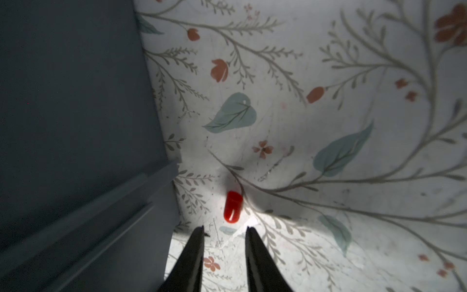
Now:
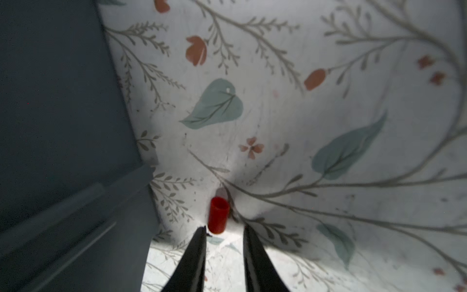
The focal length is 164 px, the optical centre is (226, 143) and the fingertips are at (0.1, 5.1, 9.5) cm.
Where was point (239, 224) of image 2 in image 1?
[250, 216]
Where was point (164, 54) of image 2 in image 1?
[192, 72]
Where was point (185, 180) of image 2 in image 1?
[205, 176]
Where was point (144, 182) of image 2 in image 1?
[171, 177]
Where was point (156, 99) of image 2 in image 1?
[184, 108]
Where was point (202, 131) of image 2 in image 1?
[221, 135]
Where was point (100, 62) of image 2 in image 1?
[141, 78]
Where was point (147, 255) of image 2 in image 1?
[169, 243]
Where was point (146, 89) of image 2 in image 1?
[176, 99]
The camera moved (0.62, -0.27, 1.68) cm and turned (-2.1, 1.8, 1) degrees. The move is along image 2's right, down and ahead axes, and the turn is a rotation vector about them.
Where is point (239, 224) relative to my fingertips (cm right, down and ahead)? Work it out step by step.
In image 1: (250, 216)
Lens distortion: small
With the camera's turn undone = (250, 216) rotated by (2.1, -1.8, -1) degrees = (246, 208)
Shift in y = 208 - 224 = -16 px
Pixels from centre = 208 - 143 = 65 px
Depth = (focal length · move down - pixels from centre · move ahead) / shift = (164 · (-0.27) - 65 · 1.68) / (-16) = (-44.28 - 109.2) / (-16) = -153.48 / (-16) = 9.6 cm
Right of the camera ≈ 0.7 cm
Down from the camera ≈ 4.4 cm
From the fingertips = (right, down, depth) - fingertips = (0.7, 4.4, 9.6) - (0.1, 5.1, 9.5) = (0.6, -0.7, 0.1) cm
Between the fingers? yes
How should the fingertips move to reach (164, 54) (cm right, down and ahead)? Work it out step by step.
In image 1: (192, 72)
Lens distortion: small
With the camera's turn undone = (192, 72) rotated by (2.1, -1.8, -1) degrees = (185, 65)
Shift in x = 185 - 164 = 21 px
Pixels from centre = 185 - 226 = -41 px
Depth = (focal length · move right - pixels from centre · move ahead) / shift = (164 · 0.62 - (-41) · 1.68) / 21 = (101.68 - (-68.88)) / 21 = 170.56 / 21 = 8.1 cm
Right of the camera ≈ -3.1 cm
Down from the camera ≈ -4.1 cm
From the fingertips = (right, down, depth) - fingertips = (-3.1, -4.1, 8.1) - (0.1, 5.1, 9.5) = (-3.2, -9.2, -1.4) cm
Between the fingers? no
